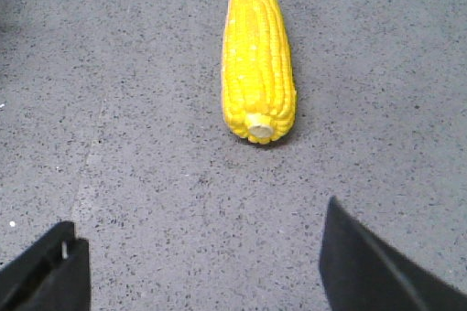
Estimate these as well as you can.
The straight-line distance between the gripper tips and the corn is 20 cm.
